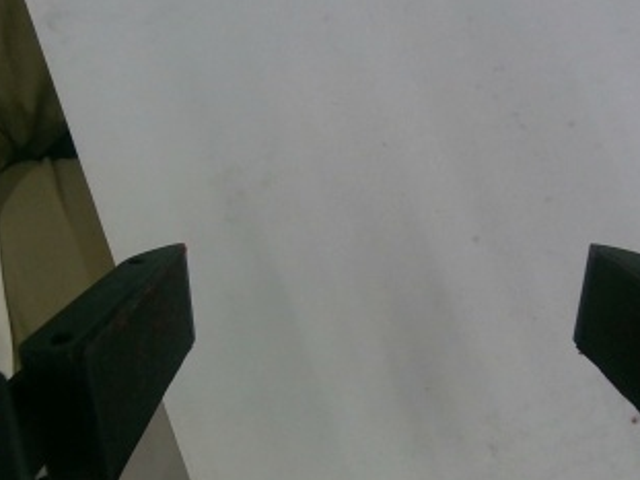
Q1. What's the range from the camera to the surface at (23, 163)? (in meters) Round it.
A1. 0.38 m

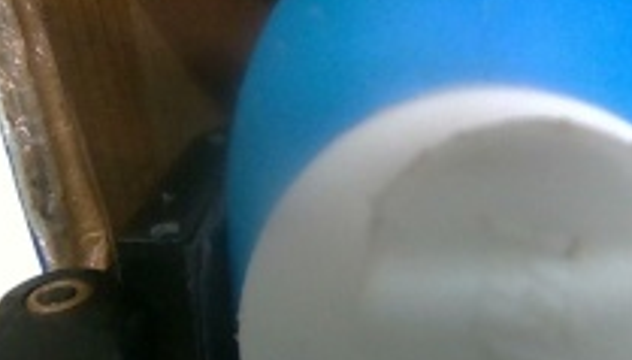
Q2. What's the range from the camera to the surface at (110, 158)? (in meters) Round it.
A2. 0.08 m

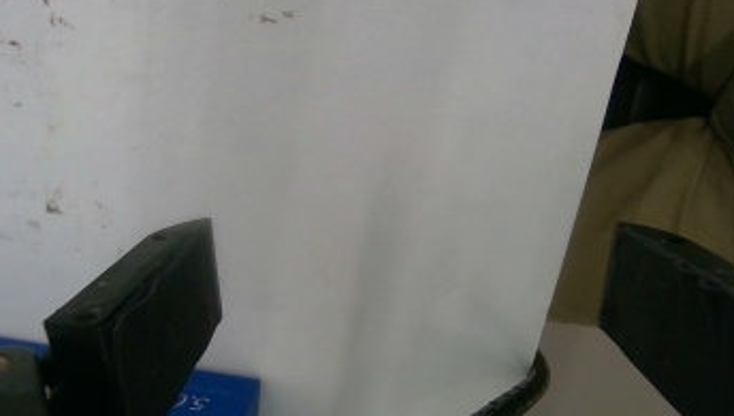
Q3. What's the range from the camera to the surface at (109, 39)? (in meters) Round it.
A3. 0.22 m

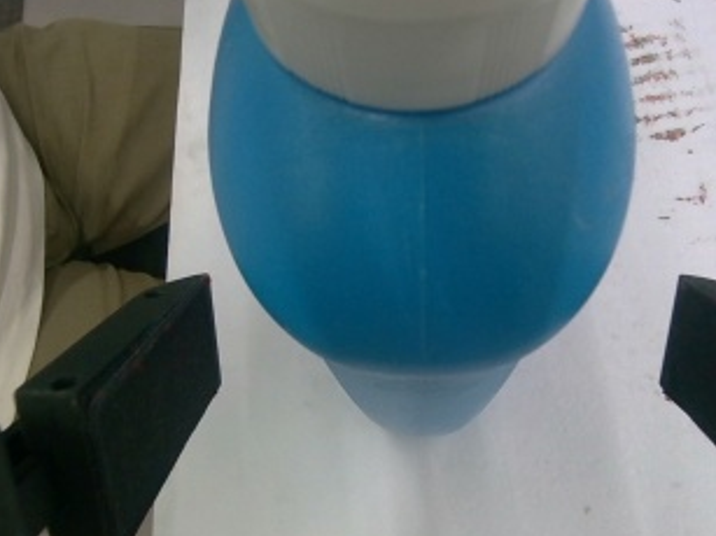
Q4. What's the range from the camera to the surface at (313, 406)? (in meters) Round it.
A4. 0.21 m

